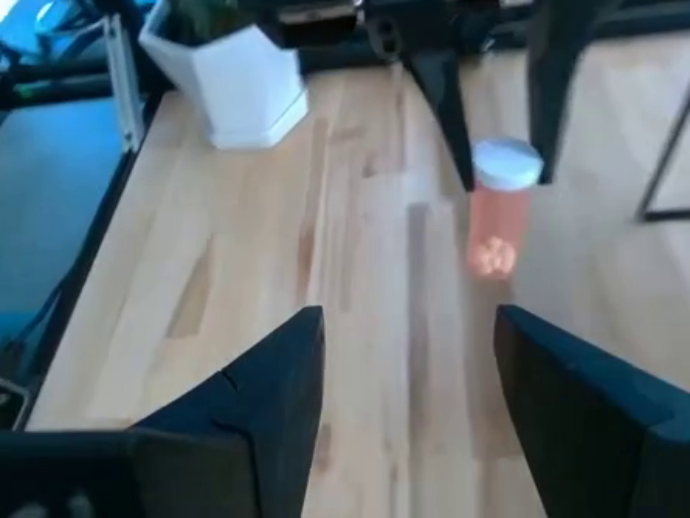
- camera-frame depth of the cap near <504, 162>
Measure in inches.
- 8 in.
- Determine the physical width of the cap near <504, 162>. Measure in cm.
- 3 cm.
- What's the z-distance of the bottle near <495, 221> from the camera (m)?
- 0.20 m.
